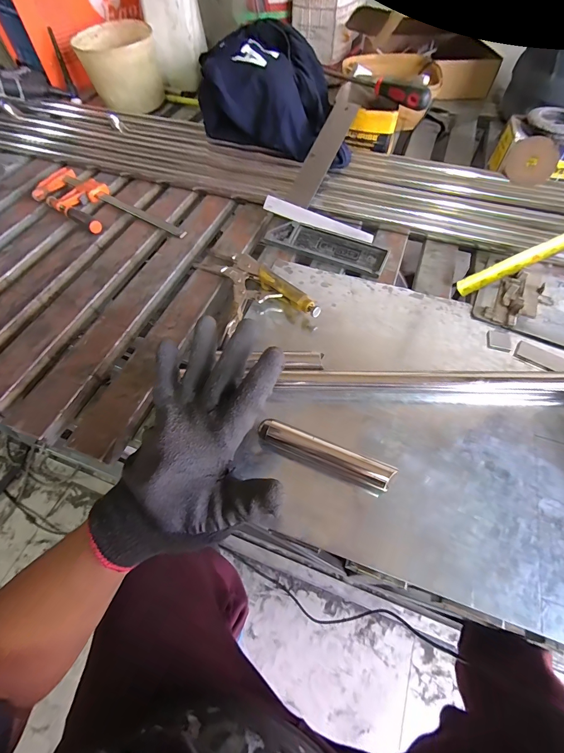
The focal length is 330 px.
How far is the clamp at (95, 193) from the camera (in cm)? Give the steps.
Edges: (57, 168), (179, 238)
Physical size ≈ 23.2 cm
Size in pixels = sqrt((179 - 57)^2 + (238 - 168)^2) = 141 px
Distance from the camera = focal length * physical size / size in pixels = 330 * 23.2 / 141 = 54.3 cm
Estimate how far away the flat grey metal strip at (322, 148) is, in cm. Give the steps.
Edges: (349, 102), (296, 205)
Physical size ≈ 18.9 cm
Size in pixels = sqrt((349 - 296)^2 + (205 - 102)^2) = 116 px
Distance from the camera = focal length * physical size / size in pixels = 330 * 18.9 / 116 = 53.8 cm
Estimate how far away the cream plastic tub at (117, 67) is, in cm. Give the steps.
Edges: (110, 21), (130, 115)
Physical size ≈ 20.9 cm
Size in pixels = sqrt((130 - 110)^2 + (115 - 21)^2) = 96 px
Distance from the camera = focal length * physical size / size in pixels = 330 * 20.9 / 96 = 71.8 cm
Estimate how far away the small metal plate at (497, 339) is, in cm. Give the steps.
Edges: (486, 341), (511, 341)
Physical size ≈ 3.1 cm
Size in pixels = 511 - 486 = 25 px
Distance from the camera = focal length * physical size / size in pixels = 330 * 3.1 / 25 = 40.9 cm
